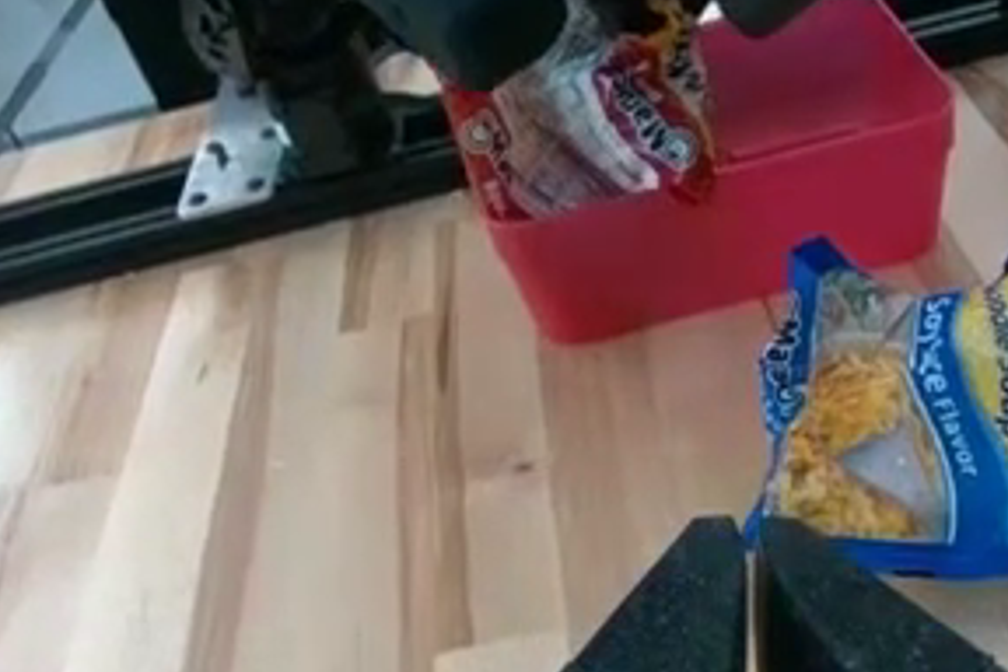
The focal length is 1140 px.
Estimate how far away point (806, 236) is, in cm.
44.0
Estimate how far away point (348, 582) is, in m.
0.388
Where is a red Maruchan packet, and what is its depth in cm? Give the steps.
Pixel: (589, 131)
Edges: (448, 117), (706, 90)
Span in the image = √((706 - 448)² + (117 - 90)²) = 259 px
True span ≈ 9.3 cm
Distance = focal length · true span / span in the image = 1140 · 9.3 / 259 = 40.9 cm
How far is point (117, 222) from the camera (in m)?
0.575
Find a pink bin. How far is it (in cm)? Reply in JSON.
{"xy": [831, 96], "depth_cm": 52.7}
